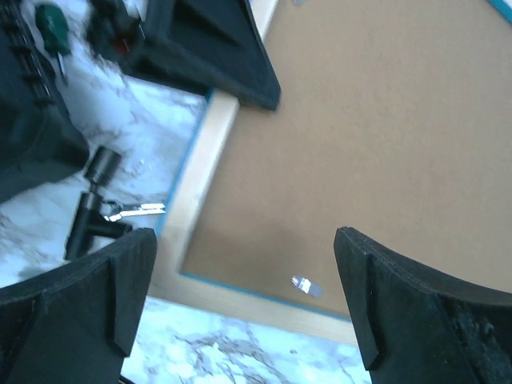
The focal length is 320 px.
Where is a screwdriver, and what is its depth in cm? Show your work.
Position in the image: (50, 19)
Endpoints: (44, 47), (67, 39)
Size in the image = √((67 − 44)² + (47 − 39)²) = 24 px
Real size ≈ 2.8 cm
Distance = focal length × real size / size in the image = 320 × 2.8 / 24 = 37.3 cm
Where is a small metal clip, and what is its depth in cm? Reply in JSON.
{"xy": [120, 211], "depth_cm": 35.5}
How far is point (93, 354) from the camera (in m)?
0.091
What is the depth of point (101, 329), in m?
0.096
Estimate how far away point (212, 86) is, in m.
0.164
